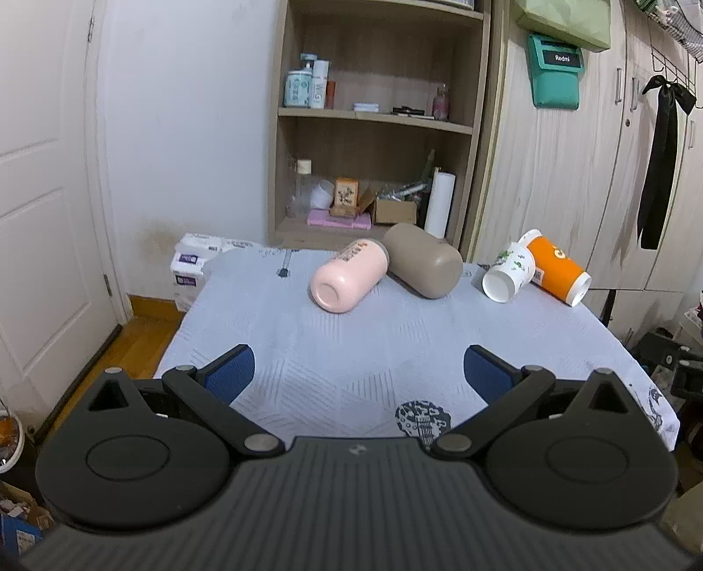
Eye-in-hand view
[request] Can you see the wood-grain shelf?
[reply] Yes
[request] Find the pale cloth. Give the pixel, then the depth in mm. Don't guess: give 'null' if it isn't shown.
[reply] (395, 351), 334 millimetres
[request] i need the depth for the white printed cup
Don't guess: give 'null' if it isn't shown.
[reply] 419 millimetres
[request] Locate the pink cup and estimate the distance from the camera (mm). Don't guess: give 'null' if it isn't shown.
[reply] (349, 276), 367 millimetres
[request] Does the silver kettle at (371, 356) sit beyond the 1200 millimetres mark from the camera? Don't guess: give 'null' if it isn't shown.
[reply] null
